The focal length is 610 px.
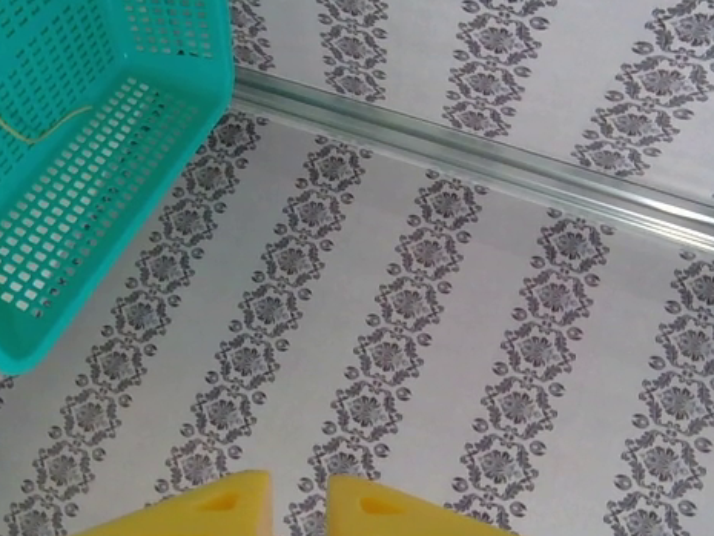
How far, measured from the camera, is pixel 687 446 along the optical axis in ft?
1.916

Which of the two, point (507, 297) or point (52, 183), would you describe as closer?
point (52, 183)

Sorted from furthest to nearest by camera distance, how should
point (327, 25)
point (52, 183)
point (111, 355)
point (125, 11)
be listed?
point (111, 355)
point (327, 25)
point (125, 11)
point (52, 183)

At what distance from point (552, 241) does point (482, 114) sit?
15.1 centimetres

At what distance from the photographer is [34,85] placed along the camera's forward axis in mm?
471

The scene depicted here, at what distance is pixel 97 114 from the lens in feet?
1.776

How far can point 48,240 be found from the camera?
1.552 feet

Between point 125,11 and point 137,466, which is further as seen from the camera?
point 137,466

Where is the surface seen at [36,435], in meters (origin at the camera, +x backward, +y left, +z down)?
(-0.604, 0.340, 0.178)

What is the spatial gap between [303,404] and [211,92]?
1.059ft

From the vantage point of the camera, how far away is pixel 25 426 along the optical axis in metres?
0.607

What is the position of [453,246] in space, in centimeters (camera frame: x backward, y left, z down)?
(-65.7, -10.1, -2.2)

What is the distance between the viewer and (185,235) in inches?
26.53

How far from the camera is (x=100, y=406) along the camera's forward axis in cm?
61.3

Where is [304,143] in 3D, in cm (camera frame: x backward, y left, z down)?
(-70.5, 6.2, -14.4)

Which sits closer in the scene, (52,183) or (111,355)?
(52,183)

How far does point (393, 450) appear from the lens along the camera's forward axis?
1.941 feet

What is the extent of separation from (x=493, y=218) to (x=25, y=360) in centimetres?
47.4

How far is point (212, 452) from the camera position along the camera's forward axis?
59.6 cm

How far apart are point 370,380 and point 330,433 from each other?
0.220 ft

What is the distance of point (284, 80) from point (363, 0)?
0.585 feet

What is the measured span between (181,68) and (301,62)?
0.139m

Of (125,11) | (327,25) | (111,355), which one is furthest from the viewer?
(111,355)
